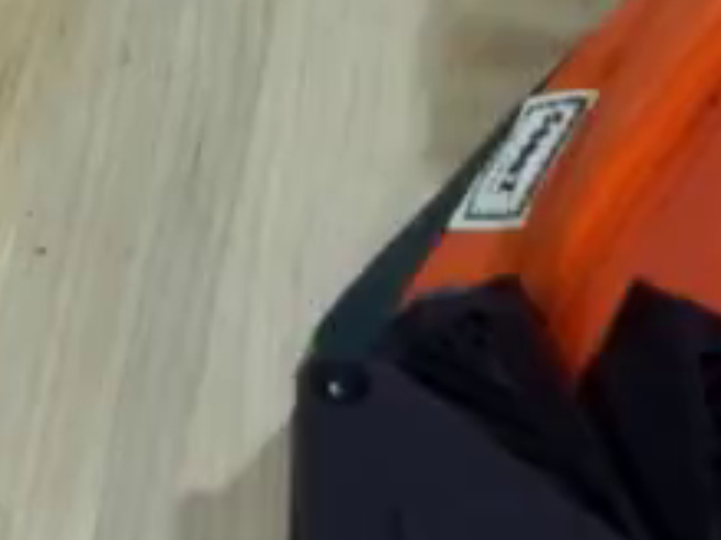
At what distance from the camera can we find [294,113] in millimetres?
289

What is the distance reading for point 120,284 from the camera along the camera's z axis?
262 millimetres

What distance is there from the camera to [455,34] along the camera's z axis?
309 millimetres

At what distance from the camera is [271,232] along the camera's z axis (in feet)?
0.903

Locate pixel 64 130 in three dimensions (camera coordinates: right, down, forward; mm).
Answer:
(-69, -33, 275)

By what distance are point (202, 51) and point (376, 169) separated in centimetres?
5.2

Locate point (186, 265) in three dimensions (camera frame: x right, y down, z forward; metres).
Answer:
(-0.039, -0.001, 0.268)

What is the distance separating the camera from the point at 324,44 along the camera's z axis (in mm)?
299

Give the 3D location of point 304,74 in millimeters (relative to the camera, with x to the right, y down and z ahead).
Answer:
(-14, -49, 295)

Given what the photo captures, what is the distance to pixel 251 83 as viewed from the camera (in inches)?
11.43

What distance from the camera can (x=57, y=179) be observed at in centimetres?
27.0

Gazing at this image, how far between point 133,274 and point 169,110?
0.044m

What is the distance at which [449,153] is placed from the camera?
0.963 feet

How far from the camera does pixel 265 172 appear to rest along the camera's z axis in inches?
11.07
